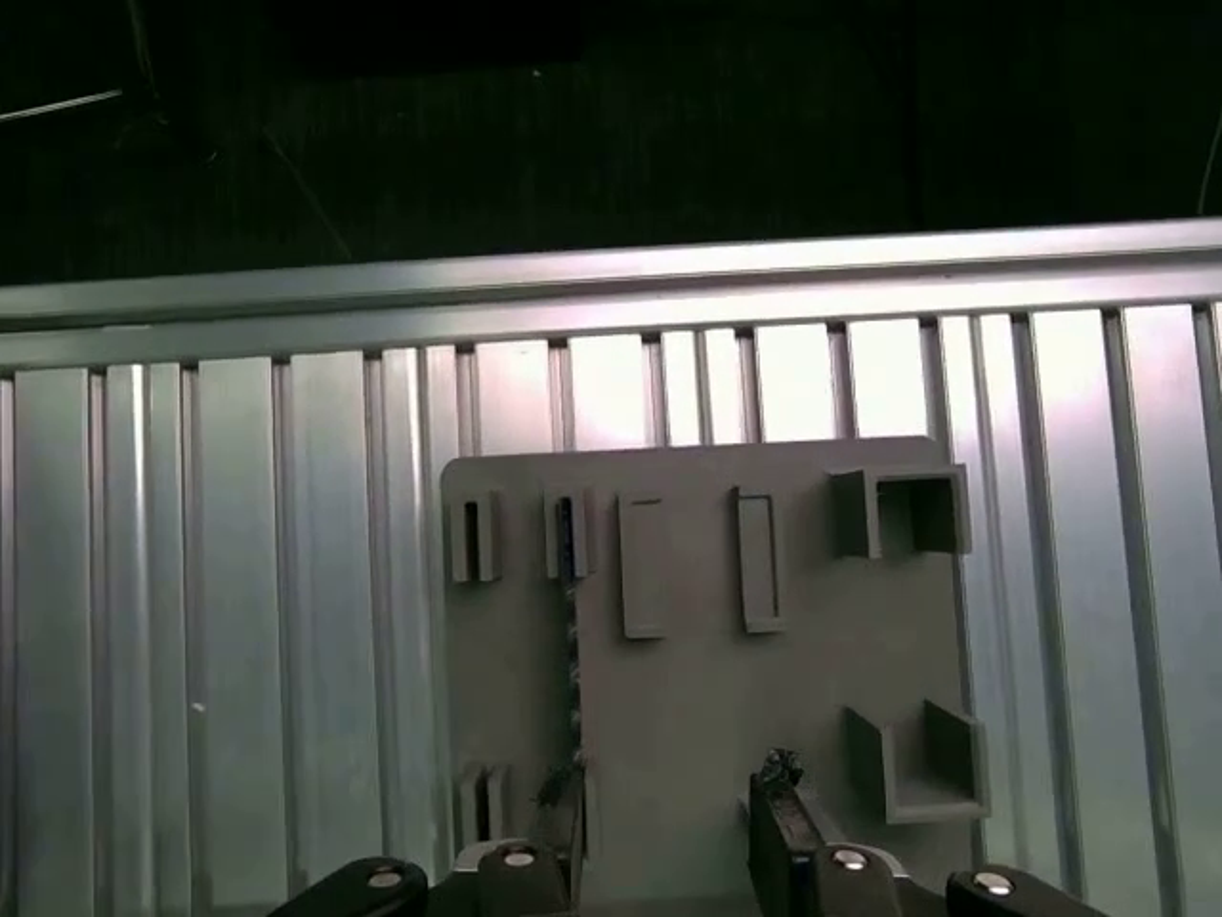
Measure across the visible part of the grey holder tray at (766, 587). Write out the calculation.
Physical span ≈ 20.9 cm
Edges: (450, 686), (960, 657)
Apparent span = sqrt((960 - 450)^2 + (686 - 657)^2) = 511 px
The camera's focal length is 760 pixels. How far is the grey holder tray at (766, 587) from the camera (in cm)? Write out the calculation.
Distance from the camera = focal length * physical span / apparent span = 760 * 20.9 / 511 = 31.1 cm
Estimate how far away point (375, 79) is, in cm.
114.7
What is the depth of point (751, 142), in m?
1.134
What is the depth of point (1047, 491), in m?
0.318
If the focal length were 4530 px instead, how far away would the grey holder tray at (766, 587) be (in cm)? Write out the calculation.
Distance from the camera = focal length * physical span / apparent span = 4530 * 20.9 / 511 = 185.3 cm
